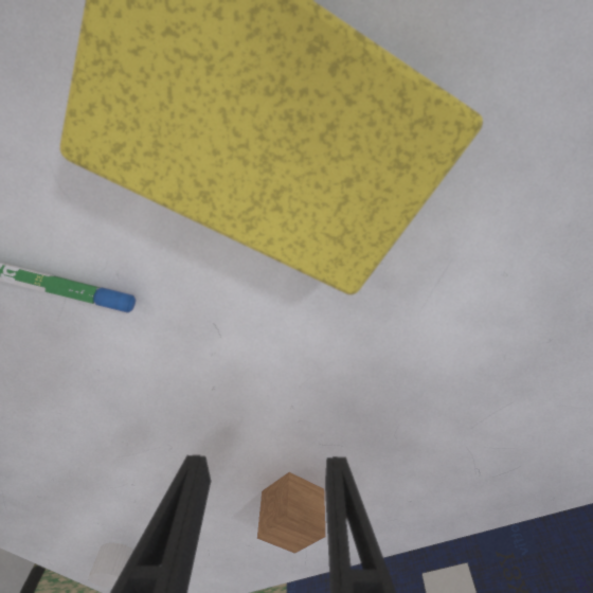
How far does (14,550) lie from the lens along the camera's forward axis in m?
0.276

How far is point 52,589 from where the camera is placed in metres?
1.861

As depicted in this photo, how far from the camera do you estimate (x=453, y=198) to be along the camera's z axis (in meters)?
0.125

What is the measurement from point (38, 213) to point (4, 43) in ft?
0.162

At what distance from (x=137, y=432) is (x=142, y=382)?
0.038 m

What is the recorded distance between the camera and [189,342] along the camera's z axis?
6.41 inches

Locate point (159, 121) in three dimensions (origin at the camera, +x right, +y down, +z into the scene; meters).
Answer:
(-0.032, -0.041, 0.089)

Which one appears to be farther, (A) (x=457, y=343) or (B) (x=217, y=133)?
(A) (x=457, y=343)

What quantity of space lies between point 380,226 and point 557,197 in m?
0.067

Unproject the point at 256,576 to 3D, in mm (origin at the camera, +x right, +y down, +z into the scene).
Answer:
(-30, 211, 291)

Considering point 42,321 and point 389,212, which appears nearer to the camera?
point 389,212

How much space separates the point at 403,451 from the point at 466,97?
0.541 ft

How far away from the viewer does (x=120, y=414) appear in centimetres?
19.0

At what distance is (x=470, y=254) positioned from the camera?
136 mm

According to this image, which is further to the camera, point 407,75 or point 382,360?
point 382,360

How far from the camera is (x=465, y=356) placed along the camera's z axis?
163 mm

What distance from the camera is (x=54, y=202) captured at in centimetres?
13.0
